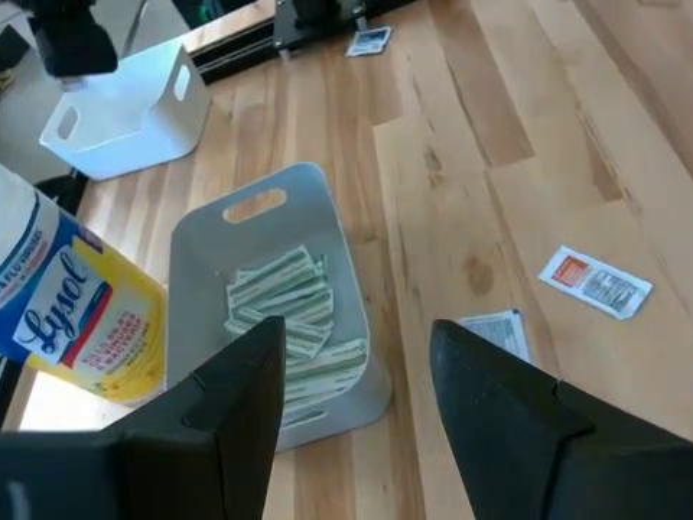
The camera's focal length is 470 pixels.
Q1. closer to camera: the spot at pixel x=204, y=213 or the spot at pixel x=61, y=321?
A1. The spot at pixel x=61, y=321

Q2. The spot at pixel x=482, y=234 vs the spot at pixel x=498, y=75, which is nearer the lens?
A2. The spot at pixel x=482, y=234

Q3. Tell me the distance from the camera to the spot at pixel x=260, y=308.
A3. 40.1 cm

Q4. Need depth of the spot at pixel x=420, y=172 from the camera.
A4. 43.4 cm

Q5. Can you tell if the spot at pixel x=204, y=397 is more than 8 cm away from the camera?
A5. No

